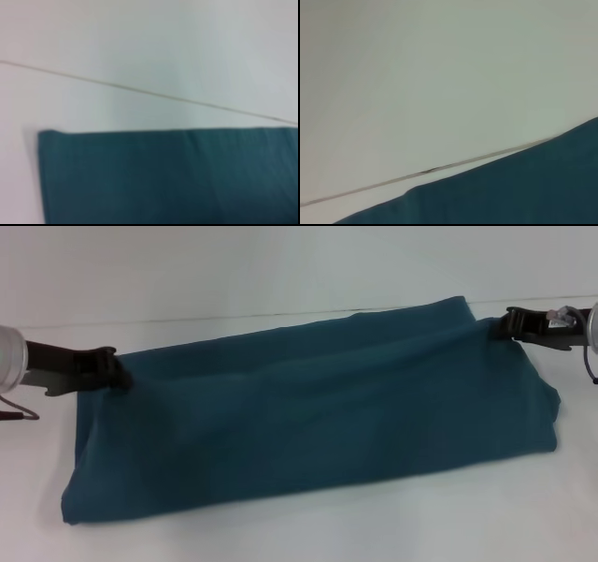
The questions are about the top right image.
**Checking: how far is the table near x=445, y=53 from my camera right now? No need to be exact. Reply in plain English.**
Around 469 millimetres.

**Checking: how far is the spot at x=526, y=42 from my camera right now? No need to be exact. Reply in plain English.**
Around 424 millimetres.

**Checking: how far is the spot at x=430, y=222 from my camera right now? No need to be exact. Reply in plain English.**
Around 350 millimetres.

**Checking: how far is the spot at x=551, y=211 from my camera right now? No need to be exact. Reply in plain English.**
Around 309 millimetres.

**Checking: how far is the spot at x=552, y=191 from my camera right now? No need to be exact. Reply in plain English.**
Around 317 millimetres.

